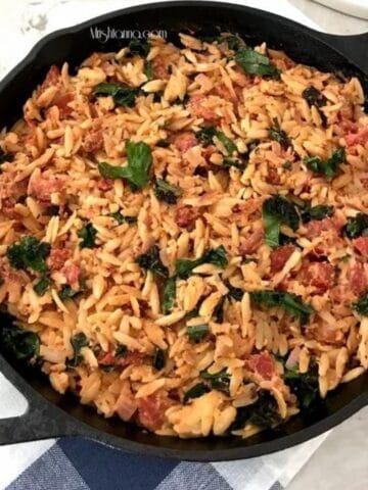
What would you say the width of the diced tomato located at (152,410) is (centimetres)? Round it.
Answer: Somewhere near 2 cm.
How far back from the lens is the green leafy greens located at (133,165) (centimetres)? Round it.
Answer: Roughly 81 cm.
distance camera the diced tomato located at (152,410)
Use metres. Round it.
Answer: It's 0.77 m away.
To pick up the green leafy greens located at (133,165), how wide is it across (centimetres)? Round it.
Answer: It measures about 3 cm.
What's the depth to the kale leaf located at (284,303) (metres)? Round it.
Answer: Its depth is about 0.78 m.
